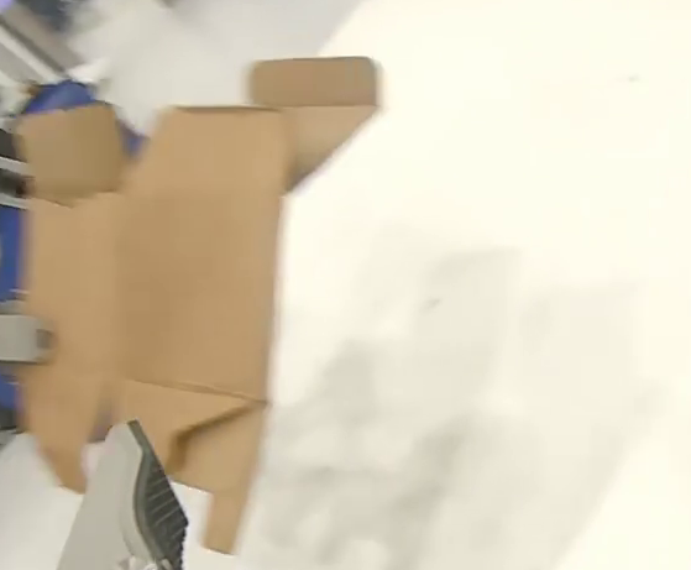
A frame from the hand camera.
**Question:** What's the depth to the carton @ x=179, y=281? (Unit: mm) Use a full sentence.
**Answer:** The distance from the camera to the carton @ x=179, y=281 comes out to 264 millimetres.

**Question:** How far away does the spot at x=495, y=90 sit from the point where this was shot? (Unit: mm) Use a full sentence.
**Answer:** Seen from the camera, the spot at x=495, y=90 lies at a depth of 507 millimetres.

**Question:** the depth at the spot at x=507, y=47? (Unit: mm) Use a full sentence.
**Answer:** The distance from the camera to the spot at x=507, y=47 is 535 millimetres.

**Question:** From the camera, how far is the spot at x=664, y=41? (Unit: mm) Use a full sentence.
**Answer:** The spot at x=664, y=41 lies at roughly 405 millimetres from the camera.

**Question:** Is the spot at x=365, y=510 at a shallower depth than the spot at x=537, y=5?
**Answer:** yes

**Question:** How far does the camera sit from the spot at x=479, y=355? (Unit: mm) Use a full sentence.
**Answer:** The spot at x=479, y=355 is at a depth of 345 millimetres.

**Question:** Depth estimate for the spot at x=644, y=78, please. (Unit: mm) Use a full sentence.
**Answer:** The picture puts the spot at x=644, y=78 at a depth of 396 millimetres.

